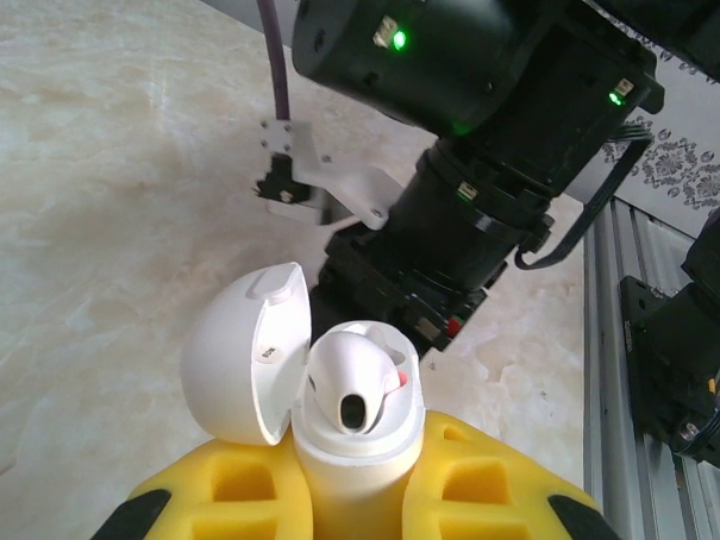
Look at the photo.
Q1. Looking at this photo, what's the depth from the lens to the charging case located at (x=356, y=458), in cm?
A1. about 6.5 cm

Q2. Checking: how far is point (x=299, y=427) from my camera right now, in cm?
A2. about 6.9 cm

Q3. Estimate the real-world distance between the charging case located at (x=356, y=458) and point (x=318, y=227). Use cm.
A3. about 32.2 cm

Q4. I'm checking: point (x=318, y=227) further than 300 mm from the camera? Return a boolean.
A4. true

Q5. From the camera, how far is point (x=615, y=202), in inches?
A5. about 25.6 in

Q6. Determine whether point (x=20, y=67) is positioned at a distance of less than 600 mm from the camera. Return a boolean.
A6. true

